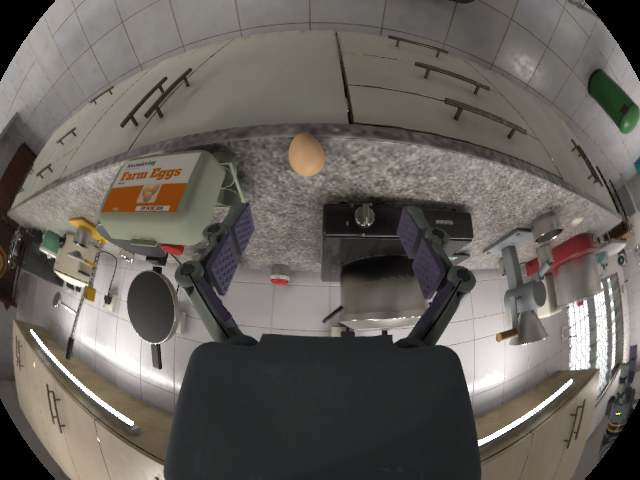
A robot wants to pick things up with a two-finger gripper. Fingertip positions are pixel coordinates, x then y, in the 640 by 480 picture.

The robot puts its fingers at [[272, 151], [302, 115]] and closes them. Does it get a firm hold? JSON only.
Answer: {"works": false, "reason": "slips"}

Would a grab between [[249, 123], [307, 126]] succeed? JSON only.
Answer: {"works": false, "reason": "slips"}

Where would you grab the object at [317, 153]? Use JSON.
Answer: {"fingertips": [[281, 145], [334, 149]]}

